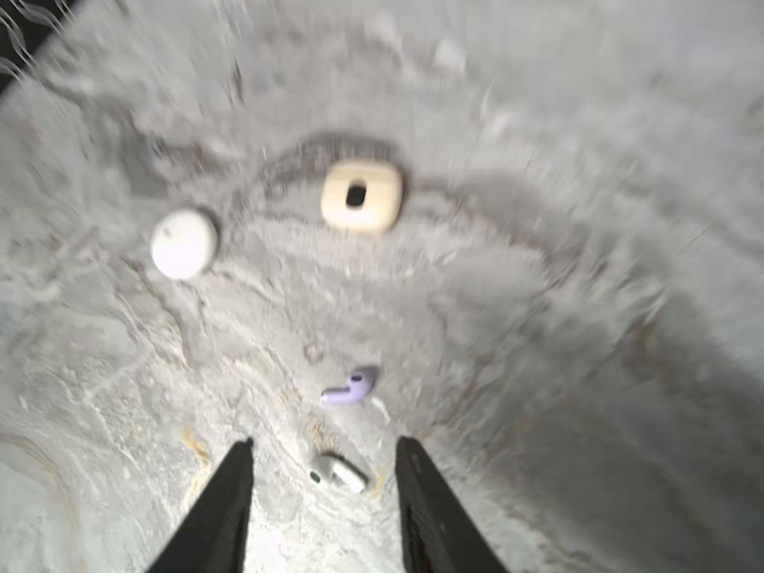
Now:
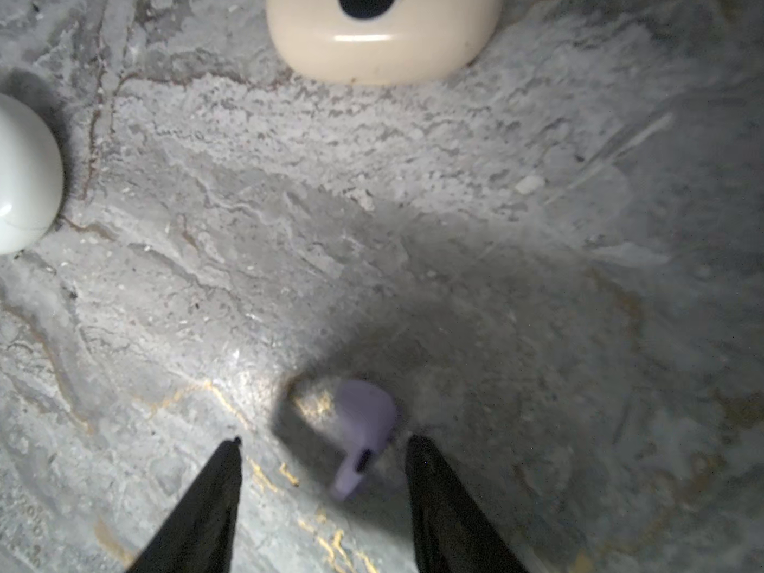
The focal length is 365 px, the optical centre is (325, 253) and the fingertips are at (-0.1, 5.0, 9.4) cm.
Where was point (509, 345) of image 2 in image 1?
[399, 333]
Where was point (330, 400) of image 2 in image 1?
[323, 356]
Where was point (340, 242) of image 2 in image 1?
[336, 288]
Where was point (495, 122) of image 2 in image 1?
[398, 249]
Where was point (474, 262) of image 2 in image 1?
[387, 300]
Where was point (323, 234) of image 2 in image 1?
[329, 285]
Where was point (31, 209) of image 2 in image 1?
[203, 259]
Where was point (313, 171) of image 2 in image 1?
[328, 259]
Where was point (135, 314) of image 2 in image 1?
[234, 314]
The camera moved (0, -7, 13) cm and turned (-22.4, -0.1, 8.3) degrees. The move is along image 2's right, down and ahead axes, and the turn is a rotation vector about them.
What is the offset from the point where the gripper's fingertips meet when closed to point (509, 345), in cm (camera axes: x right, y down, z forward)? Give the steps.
In image 1: (399, 333)
Lens distortion: small
Without the rotation = (399, 333) rotated by (22.4, 0.1, -8.3) degrees = (400, 177)
Disparity in y = 177 - 345 = -168 px
Pixels from centre = 177 - 253 = -76 px
Depth = (focal length * move down - pixels from centre * move ahead) / disparity = (365 * (-7) - (-76) * 13) / (-168) = (-2555 - (-988)) / (-168) = -1567 / (-168) = 9.3 cm
Right of the camera ~ 4.8 cm
Down from the camera ~ 2.2 cm
From the fingertips = (right, down, depth) - fingertips = (4.8, 2.2, 9.3) - (-0.1, 5.0, 9.4) = (4.9, -2.8, -0.1) cm
Is that point where the fingertips would close? no
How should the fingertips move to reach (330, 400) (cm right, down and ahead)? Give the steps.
In image 1: (323, 356)
Lens distortion: small
Without the rotation = (323, 356) rotated by (22.4, 0.1, -8.3) degrees = (328, 210)
Disparity in y = 210 - 400 = -190 px
Pixels from centre = 210 - 253 = -43 px
Depth = (focal length * move down - pixels from centre * move ahead) / disparity = (365 * (-7) - (-43) * 13) / (-190) = (-2555 - (-559)) / (-190) = -1996 / (-190) = 10.5 cm
Right of the camera ~ 0.2 cm
Down from the camera ~ 4.0 cm
From the fingertips = (right, down, depth) - fingertips = (0.2, 4.0, 10.5) - (-0.1, 5.0, 9.4) = (0.3, -1.0, 1.1) cm
Is that point where the fingertips would close? maybe
